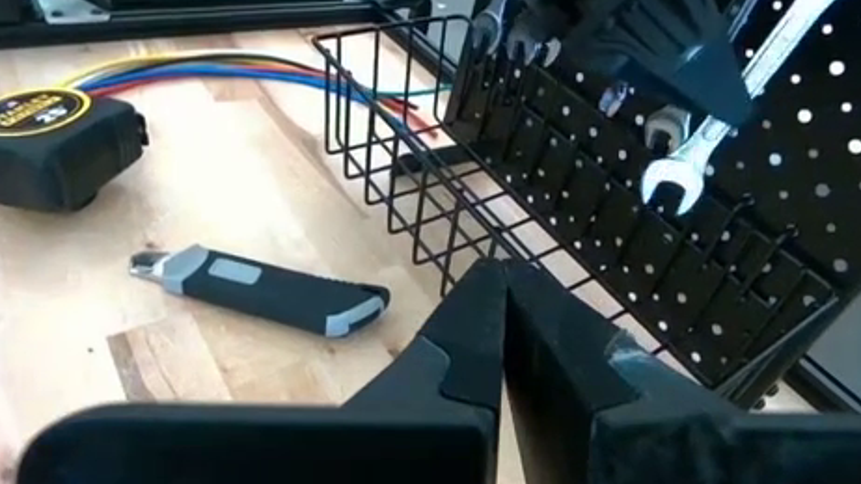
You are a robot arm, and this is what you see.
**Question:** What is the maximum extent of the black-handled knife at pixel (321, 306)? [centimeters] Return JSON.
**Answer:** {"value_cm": 15.1}

